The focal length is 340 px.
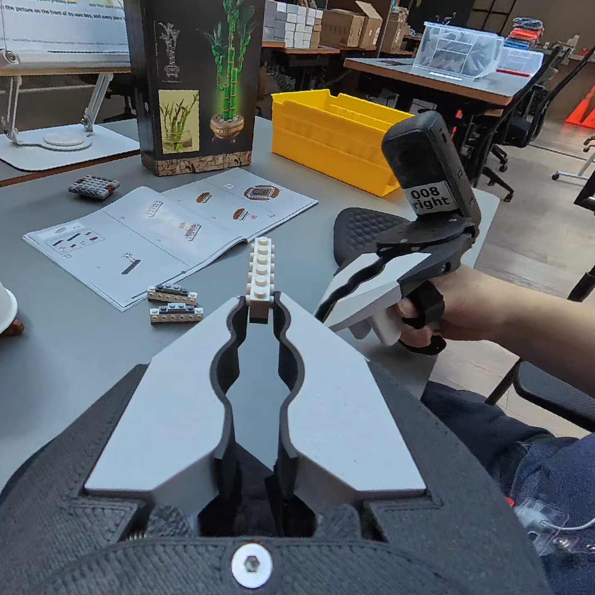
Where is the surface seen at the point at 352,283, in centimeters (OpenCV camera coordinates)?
(4.1, -0.9, 27.7)

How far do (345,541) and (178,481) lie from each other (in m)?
0.032

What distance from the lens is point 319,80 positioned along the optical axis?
4.105 metres

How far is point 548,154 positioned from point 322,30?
3.398 meters

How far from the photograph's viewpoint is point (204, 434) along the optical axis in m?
0.070

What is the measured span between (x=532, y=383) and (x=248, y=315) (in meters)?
0.440

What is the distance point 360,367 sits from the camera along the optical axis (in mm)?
95

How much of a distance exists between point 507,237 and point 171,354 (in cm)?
301.1

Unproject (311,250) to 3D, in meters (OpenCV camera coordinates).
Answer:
(0.014, -0.060, 0.469)

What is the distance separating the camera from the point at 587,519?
0.238 m

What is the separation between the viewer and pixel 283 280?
40.5 cm

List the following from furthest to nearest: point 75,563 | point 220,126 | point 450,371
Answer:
point 450,371 > point 220,126 > point 75,563

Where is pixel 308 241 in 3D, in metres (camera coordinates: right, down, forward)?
(0.011, -0.076, 0.489)

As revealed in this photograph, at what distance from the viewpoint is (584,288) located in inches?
36.51

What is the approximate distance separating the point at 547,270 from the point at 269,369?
259.6 centimetres

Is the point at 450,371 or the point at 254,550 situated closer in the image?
the point at 254,550

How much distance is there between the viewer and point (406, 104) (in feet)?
5.904

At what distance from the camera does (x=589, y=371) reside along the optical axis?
1.055 ft

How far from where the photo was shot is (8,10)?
1.338ft

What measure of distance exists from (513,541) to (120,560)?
0.063m

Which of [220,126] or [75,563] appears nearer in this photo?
[75,563]

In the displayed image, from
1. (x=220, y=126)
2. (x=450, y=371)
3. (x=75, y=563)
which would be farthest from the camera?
(x=450, y=371)

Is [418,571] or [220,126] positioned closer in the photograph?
[418,571]
